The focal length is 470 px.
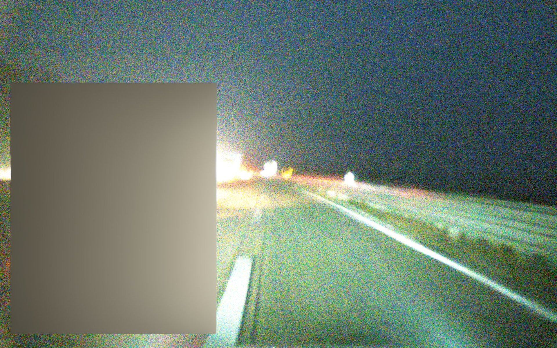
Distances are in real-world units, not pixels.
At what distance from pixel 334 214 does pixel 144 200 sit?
8460 mm

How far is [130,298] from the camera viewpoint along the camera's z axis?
5659 mm

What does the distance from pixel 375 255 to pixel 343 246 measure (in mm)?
969

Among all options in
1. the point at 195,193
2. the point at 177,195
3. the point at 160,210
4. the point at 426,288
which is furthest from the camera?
the point at 195,193

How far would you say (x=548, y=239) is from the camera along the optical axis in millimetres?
7087

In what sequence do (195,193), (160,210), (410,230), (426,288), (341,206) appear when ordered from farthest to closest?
1. (341,206)
2. (195,193)
3. (410,230)
4. (160,210)
5. (426,288)

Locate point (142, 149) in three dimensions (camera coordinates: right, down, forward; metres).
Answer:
(-2.98, -0.43, 9.92)

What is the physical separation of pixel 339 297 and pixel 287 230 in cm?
631

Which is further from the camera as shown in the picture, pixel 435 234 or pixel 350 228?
pixel 350 228

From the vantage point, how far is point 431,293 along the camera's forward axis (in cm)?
609

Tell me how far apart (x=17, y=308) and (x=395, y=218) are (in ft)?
36.0

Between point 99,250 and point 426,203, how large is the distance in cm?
832

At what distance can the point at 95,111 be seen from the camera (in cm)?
4631

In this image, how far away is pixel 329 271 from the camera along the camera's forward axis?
7.16 meters

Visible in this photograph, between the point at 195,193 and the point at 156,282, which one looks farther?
the point at 195,193

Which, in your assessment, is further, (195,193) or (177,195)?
(195,193)

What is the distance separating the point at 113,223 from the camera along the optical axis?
9666 mm

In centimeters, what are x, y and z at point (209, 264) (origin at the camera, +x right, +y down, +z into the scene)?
(-121, 145, 767)

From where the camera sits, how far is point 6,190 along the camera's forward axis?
23.3 meters

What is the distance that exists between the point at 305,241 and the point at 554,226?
4.88 m

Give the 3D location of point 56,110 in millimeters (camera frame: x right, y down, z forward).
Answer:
(-22486, -5786, 46395)

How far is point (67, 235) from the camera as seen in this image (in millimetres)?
11045

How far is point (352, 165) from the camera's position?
972 inches
